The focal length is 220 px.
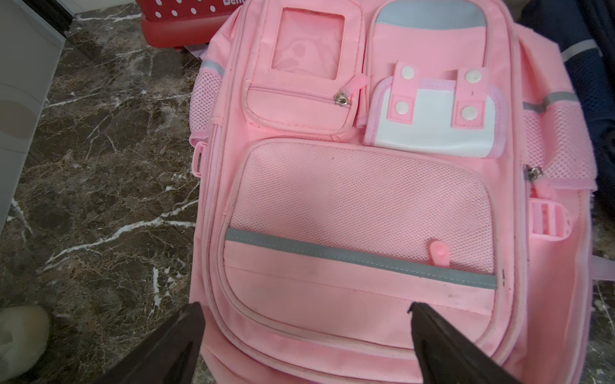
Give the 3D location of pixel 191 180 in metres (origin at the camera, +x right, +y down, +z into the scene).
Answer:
(-0.145, -0.012, 0.272)

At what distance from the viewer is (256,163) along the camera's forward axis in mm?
197

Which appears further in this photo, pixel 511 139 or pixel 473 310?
pixel 511 139

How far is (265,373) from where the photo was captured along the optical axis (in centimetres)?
15.7

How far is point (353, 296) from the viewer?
158 millimetres

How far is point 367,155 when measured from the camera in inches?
7.53

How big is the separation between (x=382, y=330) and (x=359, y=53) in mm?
233

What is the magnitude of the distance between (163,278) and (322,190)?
20.3 cm

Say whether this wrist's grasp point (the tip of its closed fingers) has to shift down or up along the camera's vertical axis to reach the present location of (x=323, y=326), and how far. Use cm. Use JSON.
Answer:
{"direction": "down", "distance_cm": 4.0}

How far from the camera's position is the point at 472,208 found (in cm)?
17.1

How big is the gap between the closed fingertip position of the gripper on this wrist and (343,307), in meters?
0.07

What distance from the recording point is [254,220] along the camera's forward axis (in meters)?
0.18

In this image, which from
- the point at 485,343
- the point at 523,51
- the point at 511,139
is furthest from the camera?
the point at 523,51

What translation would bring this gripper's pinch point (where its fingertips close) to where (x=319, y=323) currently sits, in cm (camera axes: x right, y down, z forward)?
(1.0, 3.8, 5.9)

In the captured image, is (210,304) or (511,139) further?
(511,139)

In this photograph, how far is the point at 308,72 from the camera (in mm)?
224

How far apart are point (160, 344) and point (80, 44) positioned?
21.58 inches

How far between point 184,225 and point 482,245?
294mm

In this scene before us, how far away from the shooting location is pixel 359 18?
0.23 metres

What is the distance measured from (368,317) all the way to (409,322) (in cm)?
3.0

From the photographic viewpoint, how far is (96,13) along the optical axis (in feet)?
1.31

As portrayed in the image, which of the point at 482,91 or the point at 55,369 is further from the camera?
the point at 55,369

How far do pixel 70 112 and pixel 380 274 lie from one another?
0.48 m

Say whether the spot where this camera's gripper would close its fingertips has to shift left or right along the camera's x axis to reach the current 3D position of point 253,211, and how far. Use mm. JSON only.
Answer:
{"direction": "left", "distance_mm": 45}

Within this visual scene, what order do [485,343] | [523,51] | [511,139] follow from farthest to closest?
[523,51]
[511,139]
[485,343]

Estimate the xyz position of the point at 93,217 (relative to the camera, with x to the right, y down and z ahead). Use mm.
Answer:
(-269, 31, 271)

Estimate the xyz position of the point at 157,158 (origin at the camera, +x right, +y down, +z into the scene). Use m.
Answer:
(-0.199, -0.041, 0.287)
